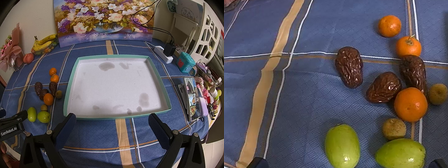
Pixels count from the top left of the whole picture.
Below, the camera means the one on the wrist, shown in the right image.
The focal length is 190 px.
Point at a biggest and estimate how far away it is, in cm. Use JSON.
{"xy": [410, 104], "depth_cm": 19.5}
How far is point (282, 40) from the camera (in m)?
0.313
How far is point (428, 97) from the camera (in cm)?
22.0
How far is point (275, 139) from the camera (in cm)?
24.0
